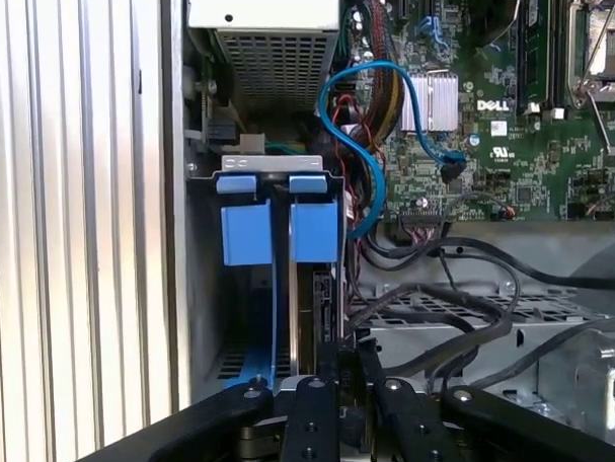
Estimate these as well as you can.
Q1. Could you check if the point at column 562, row 451 is closer to the camera than 60 millimetres? Format: JSON
A1. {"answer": false}

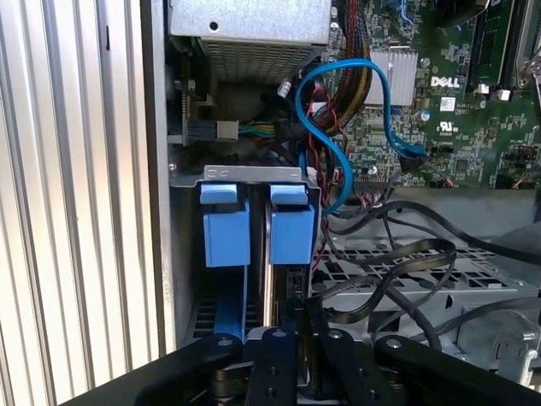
Q2. Could you check if the ribbed worktop at column 74, row 213 is closer to the camera than 390 millimetres? Format: JSON
A2. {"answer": true}

